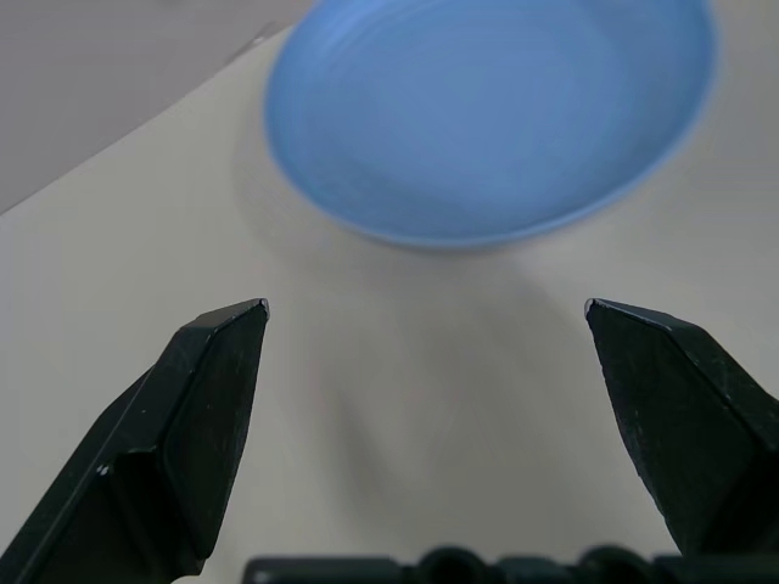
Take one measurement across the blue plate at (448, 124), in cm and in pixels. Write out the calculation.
Physical size ≈ 17.8 cm
Edges: (265, 124), (690, 124)
Size in pixels = 690 - 265 = 425 px
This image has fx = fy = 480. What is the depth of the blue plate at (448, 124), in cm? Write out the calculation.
Distance = focal length · physical size / size in pixels = 480 · 17.8 / 425 = 20.1 cm
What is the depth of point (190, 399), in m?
0.066
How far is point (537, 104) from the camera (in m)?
0.210
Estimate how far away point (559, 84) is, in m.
0.211
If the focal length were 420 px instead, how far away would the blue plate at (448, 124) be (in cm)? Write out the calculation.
Distance = focal length · physical size / size in pixels = 420 · 17.8 / 425 = 17.6 cm
